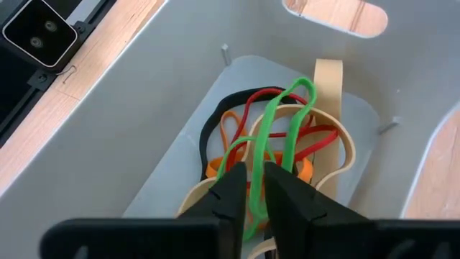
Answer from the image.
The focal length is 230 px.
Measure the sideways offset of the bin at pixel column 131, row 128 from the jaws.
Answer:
About 68 mm left.
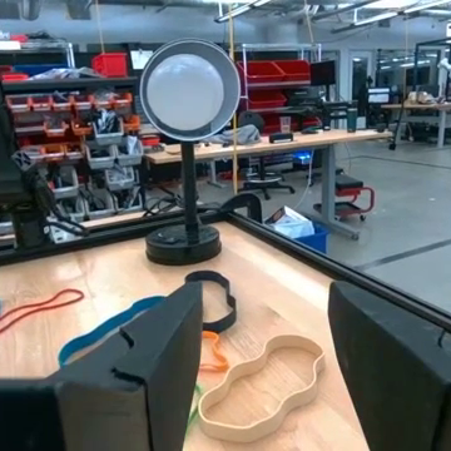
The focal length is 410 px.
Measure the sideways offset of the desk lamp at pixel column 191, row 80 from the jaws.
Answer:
About 52 mm left.
